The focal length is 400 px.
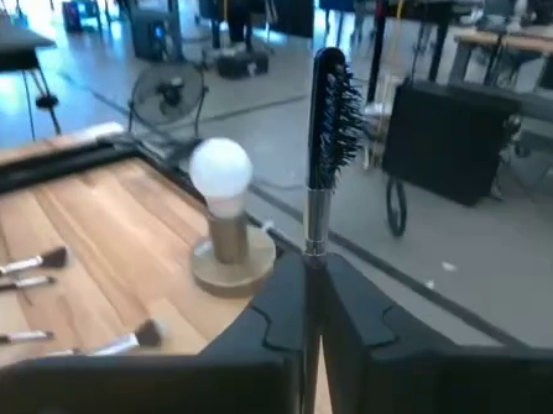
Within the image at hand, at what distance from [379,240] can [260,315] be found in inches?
79.43

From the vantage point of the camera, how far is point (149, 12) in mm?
4092

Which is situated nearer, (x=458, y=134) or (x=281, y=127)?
(x=458, y=134)

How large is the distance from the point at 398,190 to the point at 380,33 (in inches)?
52.49

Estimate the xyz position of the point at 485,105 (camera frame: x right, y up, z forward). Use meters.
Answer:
(1.071, 0.520, 2.056)

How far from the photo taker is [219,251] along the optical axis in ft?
1.393

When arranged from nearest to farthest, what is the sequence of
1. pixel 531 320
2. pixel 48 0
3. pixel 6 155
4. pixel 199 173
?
pixel 199 173 < pixel 6 155 < pixel 531 320 < pixel 48 0

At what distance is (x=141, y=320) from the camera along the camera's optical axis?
1.263 ft

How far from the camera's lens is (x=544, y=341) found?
4.998 feet

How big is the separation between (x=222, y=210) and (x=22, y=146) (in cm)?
48.6

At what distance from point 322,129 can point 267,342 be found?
0.052 m

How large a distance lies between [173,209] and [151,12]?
13.887 feet

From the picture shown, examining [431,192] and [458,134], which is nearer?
[458,134]

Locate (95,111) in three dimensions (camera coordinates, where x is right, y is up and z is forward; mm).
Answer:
(-1423, 751, 3117)

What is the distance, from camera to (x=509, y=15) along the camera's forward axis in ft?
8.208

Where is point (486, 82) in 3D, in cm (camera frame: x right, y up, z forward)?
(129.8, 77.2, 247.5)

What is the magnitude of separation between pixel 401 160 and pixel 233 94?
1925 mm

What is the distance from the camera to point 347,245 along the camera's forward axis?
1.974 meters

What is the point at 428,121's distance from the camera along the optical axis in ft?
7.356

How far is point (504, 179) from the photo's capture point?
263.9cm

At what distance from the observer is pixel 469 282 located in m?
1.785

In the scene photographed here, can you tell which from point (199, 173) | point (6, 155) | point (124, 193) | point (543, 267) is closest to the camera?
point (199, 173)

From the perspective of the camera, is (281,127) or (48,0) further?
(48,0)
